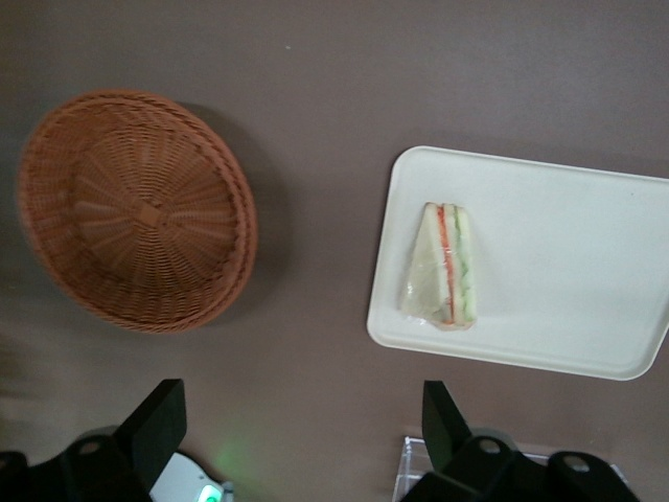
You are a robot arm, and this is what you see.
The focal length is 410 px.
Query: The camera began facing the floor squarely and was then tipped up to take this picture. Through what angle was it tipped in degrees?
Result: 19 degrees
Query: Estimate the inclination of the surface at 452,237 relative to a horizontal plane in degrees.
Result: 49 degrees
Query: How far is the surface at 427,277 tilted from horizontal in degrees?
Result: 78 degrees
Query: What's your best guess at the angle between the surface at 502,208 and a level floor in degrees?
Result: 0 degrees
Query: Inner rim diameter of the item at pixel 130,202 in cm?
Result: 27 cm
